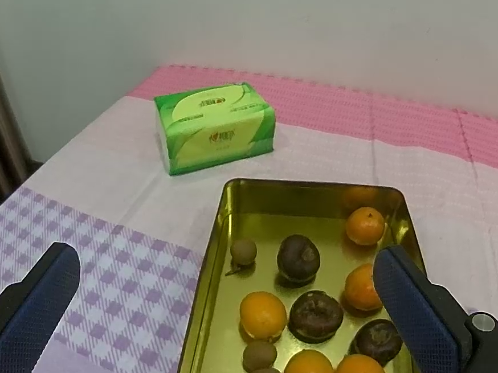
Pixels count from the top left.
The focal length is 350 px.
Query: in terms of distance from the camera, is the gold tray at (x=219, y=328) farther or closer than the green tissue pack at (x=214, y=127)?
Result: closer
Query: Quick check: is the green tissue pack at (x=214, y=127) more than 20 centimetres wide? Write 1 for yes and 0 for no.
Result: 0
